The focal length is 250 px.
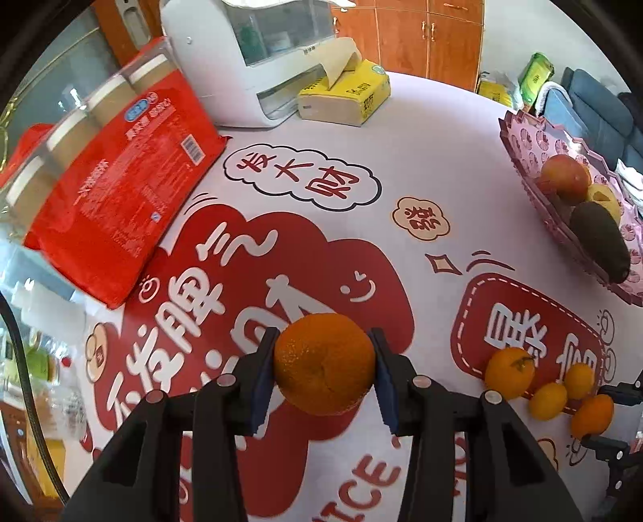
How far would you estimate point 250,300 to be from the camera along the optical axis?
8.00 inches

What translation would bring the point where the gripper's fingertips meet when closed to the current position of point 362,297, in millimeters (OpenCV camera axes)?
(33, -16, 60)

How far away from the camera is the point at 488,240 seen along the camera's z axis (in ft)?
0.634

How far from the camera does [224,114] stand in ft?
0.991

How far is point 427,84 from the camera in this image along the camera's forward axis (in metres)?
0.359

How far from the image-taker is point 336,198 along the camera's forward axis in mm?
240

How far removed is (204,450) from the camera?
0.046 m

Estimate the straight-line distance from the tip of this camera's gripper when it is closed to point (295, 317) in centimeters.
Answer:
6.3

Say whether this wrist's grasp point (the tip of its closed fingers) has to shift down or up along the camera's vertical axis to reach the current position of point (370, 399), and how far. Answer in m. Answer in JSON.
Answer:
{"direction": "down", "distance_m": 0.054}

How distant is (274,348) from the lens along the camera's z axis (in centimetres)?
10.0

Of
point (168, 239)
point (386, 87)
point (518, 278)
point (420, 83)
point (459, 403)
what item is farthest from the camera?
point (420, 83)

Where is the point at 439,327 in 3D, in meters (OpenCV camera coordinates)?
(0.090, 0.042, 0.169)

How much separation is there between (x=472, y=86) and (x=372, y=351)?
186.0 cm

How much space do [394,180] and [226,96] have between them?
26.1 cm

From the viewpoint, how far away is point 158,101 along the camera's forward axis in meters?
0.186

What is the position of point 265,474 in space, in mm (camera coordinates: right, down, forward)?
(-41, 151, 136)

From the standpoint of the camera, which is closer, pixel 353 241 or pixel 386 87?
pixel 353 241

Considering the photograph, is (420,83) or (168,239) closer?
(168,239)

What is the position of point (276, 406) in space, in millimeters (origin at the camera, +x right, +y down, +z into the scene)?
(-32, 98, 160)

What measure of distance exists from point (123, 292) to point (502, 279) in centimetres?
38.6

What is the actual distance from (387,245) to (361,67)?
0.990 ft

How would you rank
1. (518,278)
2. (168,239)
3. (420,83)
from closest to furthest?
(518,278) → (168,239) → (420,83)

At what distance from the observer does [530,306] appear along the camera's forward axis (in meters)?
0.158

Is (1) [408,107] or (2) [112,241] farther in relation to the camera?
(1) [408,107]

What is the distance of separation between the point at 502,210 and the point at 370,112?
8.82 inches

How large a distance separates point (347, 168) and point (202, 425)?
267mm

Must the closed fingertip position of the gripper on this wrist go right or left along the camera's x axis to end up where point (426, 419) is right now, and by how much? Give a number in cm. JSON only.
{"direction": "right", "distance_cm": 3.1}
